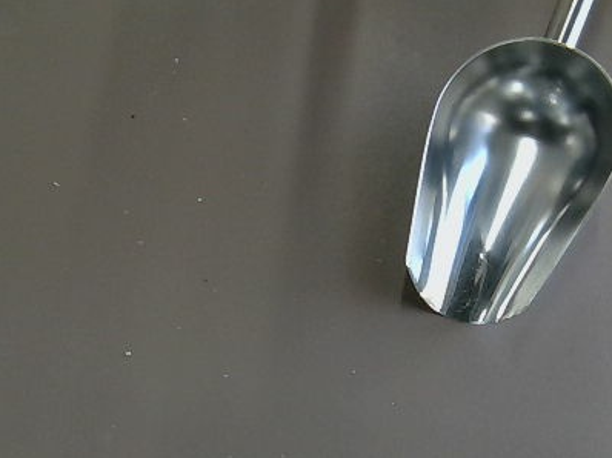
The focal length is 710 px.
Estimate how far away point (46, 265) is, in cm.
40.3
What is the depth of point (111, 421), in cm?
38.2
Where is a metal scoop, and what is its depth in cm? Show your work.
Pixel: (512, 205)
Edges: (439, 95), (608, 179)
Size in pixels = √((608 − 439)² + (179 − 95)²) = 189 px
Physical size ≈ 9.7 cm
Depth = focal length × physical size ÷ size in pixels = 710 × 9.7 ÷ 189 = 36.4 cm
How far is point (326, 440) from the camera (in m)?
0.374
